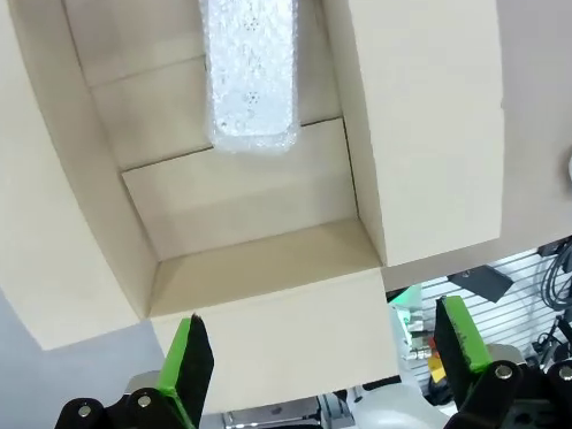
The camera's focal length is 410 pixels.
What's the distance to the spot at pixel (82, 127) from the camera position (millimeters)?
approximately 363mm
How far away from the viewer does the spot at pixel (52, 114) sit (millimeters)?
approximately 309mm
Camera-to-spot at pixel (155, 47) range (millimeters)?
approximately 373mm
Please report the distance between the lens and the spot at pixel (286, 207). Answer in millimeters.
approximately 477mm
How far is the spot at pixel (257, 182) from where the picture was taken (millimeters)?
approximately 456mm
Please report the distance between the lens and the spot at pixel (540, 122). Answer in millimeters.
approximately 445mm
From this vantage point, how far off is the spot at pixel (535, 198) (millimeters)?
approximately 504mm
